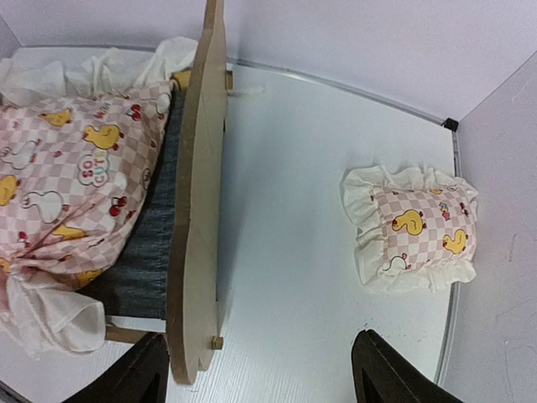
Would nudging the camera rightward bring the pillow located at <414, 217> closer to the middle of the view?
yes
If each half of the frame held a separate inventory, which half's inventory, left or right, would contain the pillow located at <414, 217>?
right
